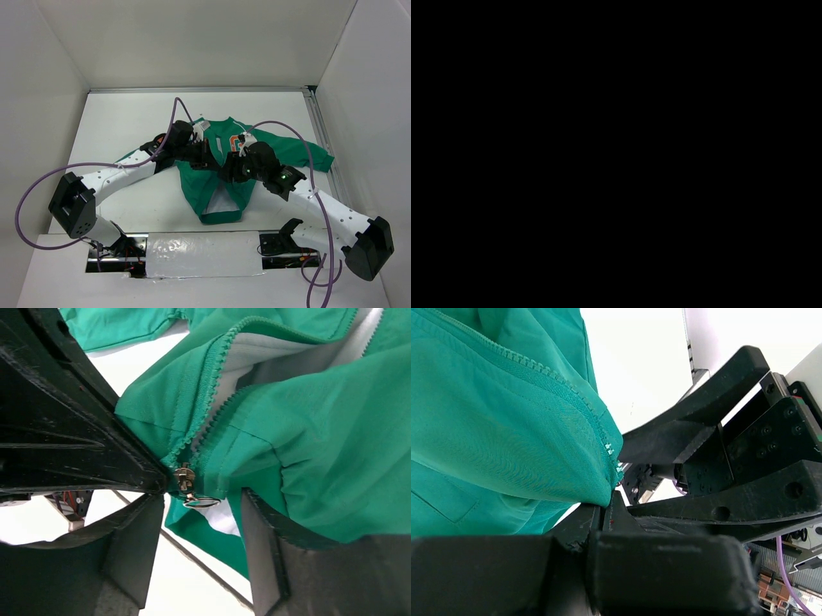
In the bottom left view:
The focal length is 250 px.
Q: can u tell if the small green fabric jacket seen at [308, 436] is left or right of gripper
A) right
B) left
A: A
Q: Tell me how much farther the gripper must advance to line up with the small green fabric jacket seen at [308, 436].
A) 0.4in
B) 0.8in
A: B
